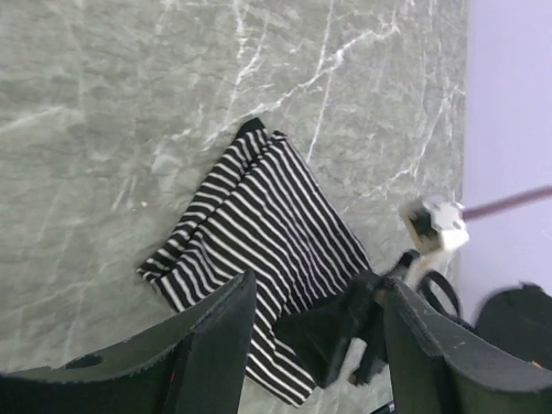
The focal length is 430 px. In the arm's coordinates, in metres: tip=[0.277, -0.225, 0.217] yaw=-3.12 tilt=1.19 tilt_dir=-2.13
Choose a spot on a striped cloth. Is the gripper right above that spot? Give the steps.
Striped cloth: pixel (260, 216)
Spot straight below the gripper: (67, 260)
Gap right in the picture ≈ 0.144 m
Gap up in the picture ≈ 0.034 m
Picture right, in the arm's axes = (cos(yaw), sin(yaw)) = (cos(-3.12), sin(-3.12)) = (-1.000, -0.022)
Picture up, in the arm's axes = (-sin(yaw), cos(yaw)) = (0.022, -1.000)
Move = gap right · picture right + gap up · picture up = 0.144 · (-1.000, -0.022) + 0.034 · (0.022, -1.000) = (-0.143, -0.037) m
Target = tip + move = (0.277, -0.225) + (-0.143, -0.037) = (0.134, -0.262) m
Distance to move = √((-0.143)² + (-0.037)²) = 0.148 m
Lined up (within 0.02 m)? 0.148 ≥ 0.02, so no
